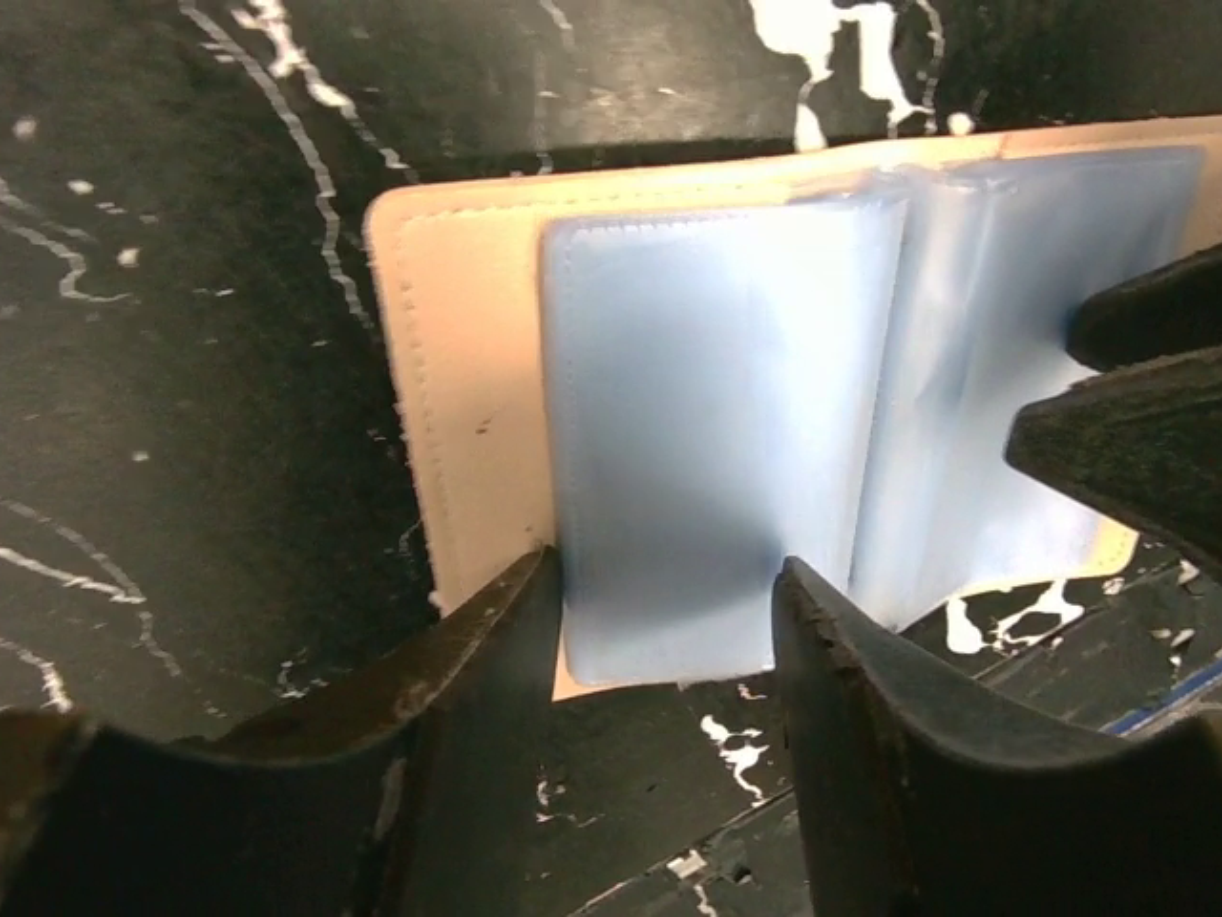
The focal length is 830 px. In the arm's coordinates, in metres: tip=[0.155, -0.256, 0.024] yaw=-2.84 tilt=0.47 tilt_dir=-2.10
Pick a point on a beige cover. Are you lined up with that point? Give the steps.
Beige cover: at (455, 234)
Going straight down, the gripper lands at: (657, 557)
Error right in the image: about -0.027 m
Error up in the image: about 0.061 m
Image right, in the arm's axes = (cos(yaw), sin(yaw)) = (cos(-2.84), sin(-2.84)) = (-0.955, -0.297)
Image up, in the arm's axes = (-sin(yaw), cos(yaw)) = (0.297, -0.955)
Move = error right * image right + error up * image up = -0.027 * (-0.955, -0.297) + 0.061 * (0.297, -0.955) = (0.044, -0.050) m
Target = tip + move = (0.155, -0.256) + (0.044, -0.050) = (0.199, -0.306) m
Length of the move = sqrt(0.044^2 + (-0.050)^2) = 0.067 m
Lined up (within 0.02 m)? 0.067 >= 0.02, so no
